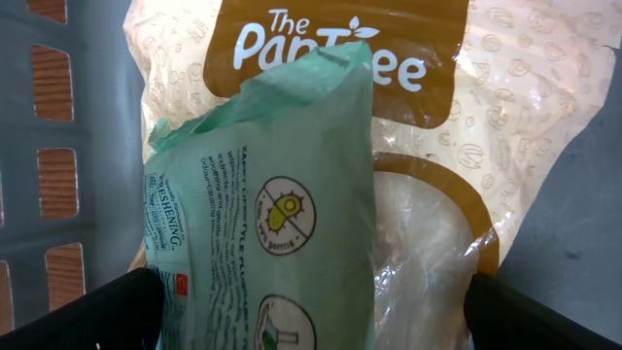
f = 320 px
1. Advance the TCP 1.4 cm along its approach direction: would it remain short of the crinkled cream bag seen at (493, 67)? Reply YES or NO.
YES
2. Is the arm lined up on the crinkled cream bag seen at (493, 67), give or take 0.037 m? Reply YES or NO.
NO
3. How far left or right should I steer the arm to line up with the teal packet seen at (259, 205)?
It comes to 12 mm to the left.
